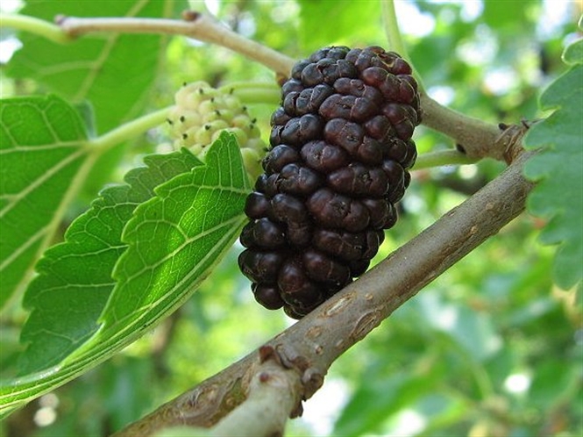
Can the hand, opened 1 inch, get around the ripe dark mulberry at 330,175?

yes

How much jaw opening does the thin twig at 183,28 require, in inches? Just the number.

0.1

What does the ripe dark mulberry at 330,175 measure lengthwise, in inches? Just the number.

0.9

